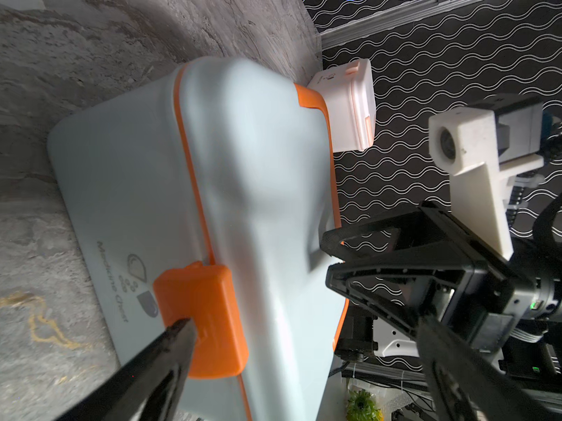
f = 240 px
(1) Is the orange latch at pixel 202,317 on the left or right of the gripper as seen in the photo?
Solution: Hmm, left.
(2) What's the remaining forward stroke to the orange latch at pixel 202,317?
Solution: It's 0.9 centimeters.
